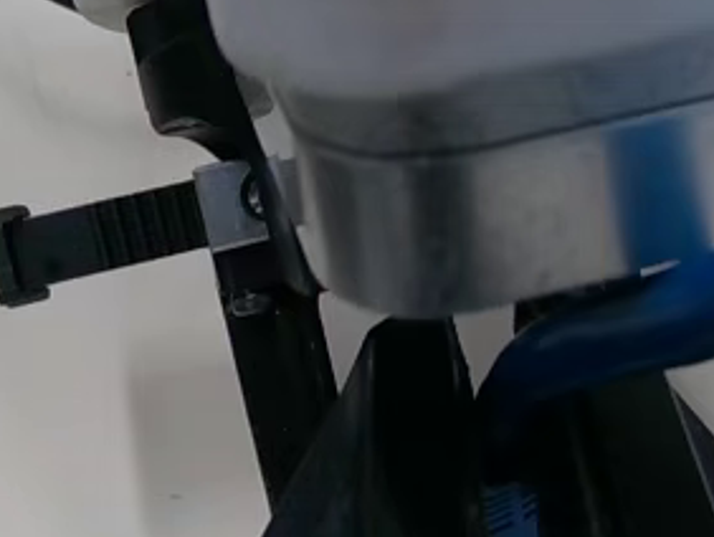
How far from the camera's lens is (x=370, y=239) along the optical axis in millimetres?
63

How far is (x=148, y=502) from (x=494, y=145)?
0.12 m

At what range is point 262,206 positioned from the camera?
0.12m

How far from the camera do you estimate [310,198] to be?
0.06 meters

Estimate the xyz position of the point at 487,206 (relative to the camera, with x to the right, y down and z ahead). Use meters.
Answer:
(0.008, -0.004, 0.061)

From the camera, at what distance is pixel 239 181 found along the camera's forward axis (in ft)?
0.40

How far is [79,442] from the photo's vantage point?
0.548 feet

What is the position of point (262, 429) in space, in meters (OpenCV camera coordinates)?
(-0.012, 0.021, 0.131)

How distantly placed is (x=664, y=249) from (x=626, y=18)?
0.059 feet

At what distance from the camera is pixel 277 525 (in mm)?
70

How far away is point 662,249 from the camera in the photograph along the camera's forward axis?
65 mm

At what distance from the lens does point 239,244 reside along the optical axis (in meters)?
0.12

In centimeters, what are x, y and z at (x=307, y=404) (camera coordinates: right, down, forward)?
(-0.6, 1.8, 13.0)

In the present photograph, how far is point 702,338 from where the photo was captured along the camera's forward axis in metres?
0.06
